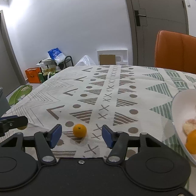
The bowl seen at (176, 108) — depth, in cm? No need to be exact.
15
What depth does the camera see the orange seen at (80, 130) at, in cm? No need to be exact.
19
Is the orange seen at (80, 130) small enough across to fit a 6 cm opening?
Yes.
